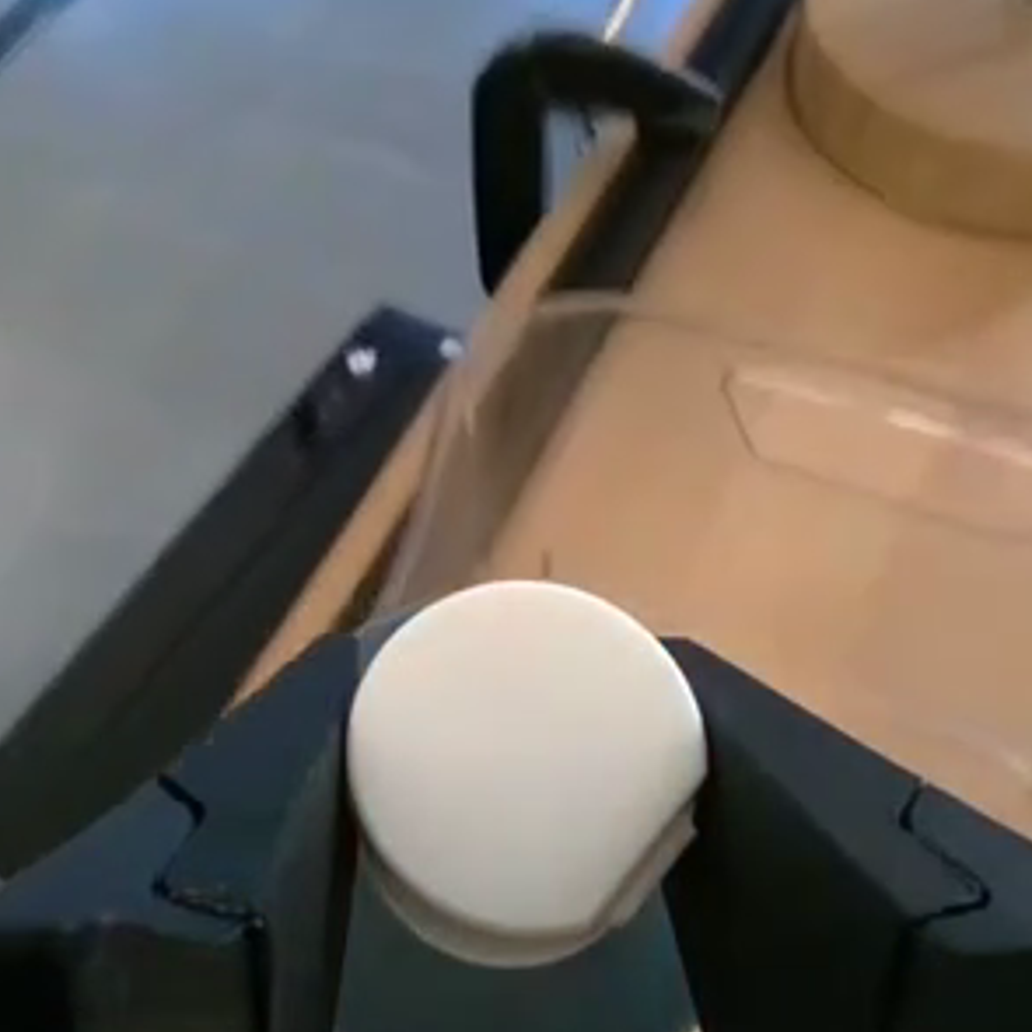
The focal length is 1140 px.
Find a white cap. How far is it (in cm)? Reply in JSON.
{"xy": [526, 711], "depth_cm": 8.5}
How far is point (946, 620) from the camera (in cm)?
29.3
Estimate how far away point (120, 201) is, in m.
1.59
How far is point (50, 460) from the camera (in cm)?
137.8
